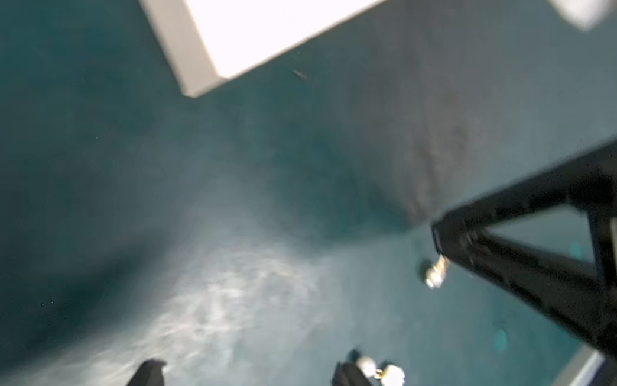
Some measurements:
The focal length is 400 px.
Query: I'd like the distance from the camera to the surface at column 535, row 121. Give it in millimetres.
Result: 262
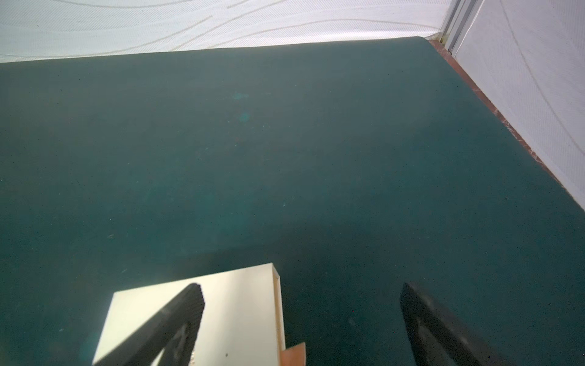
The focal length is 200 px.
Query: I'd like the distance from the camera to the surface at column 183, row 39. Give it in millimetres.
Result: 361
